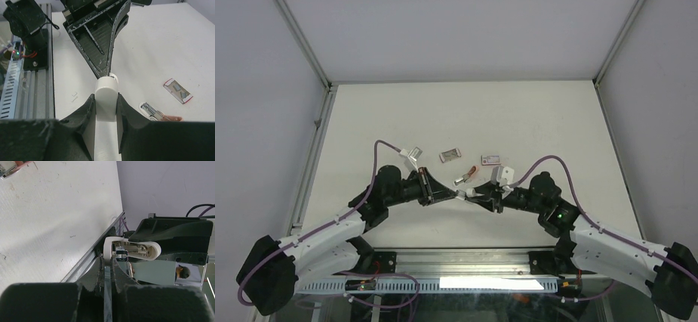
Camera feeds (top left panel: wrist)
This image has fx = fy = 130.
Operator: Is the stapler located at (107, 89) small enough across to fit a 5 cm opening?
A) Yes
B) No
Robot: A
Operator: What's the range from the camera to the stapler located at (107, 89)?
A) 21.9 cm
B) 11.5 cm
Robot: B
